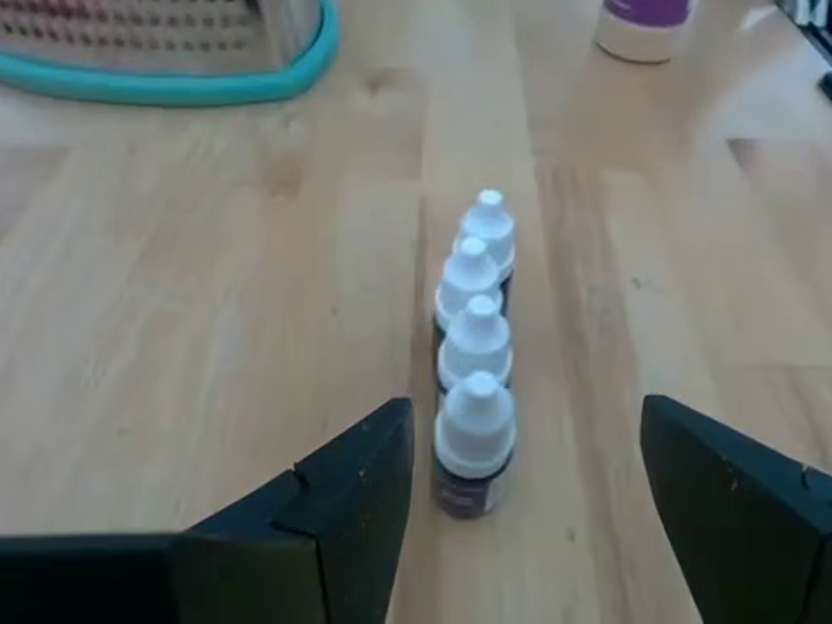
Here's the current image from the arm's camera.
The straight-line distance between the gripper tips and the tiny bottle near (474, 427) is 0.4 inches.
